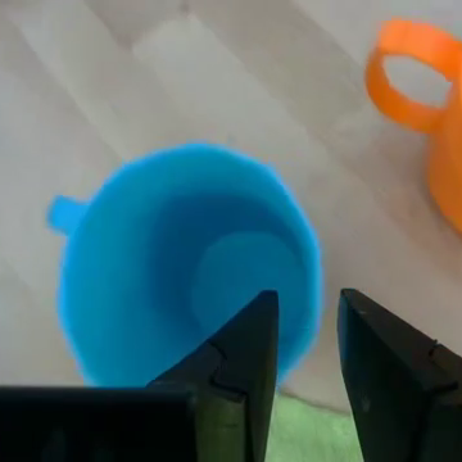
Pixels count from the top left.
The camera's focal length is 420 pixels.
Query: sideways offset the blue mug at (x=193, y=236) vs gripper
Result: About 4.8 centimetres left, I think.
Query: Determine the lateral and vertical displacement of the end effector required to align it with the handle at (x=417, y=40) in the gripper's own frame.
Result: Move the gripper 4.2 centimetres right and 7.1 centimetres up.
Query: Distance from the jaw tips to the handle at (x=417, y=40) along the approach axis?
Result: Approximately 6.6 centimetres.
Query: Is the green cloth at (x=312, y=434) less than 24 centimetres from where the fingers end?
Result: yep
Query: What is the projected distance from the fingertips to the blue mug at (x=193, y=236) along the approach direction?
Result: Roughly 9.1 centimetres.
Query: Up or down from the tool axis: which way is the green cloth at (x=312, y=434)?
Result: Move the gripper down.
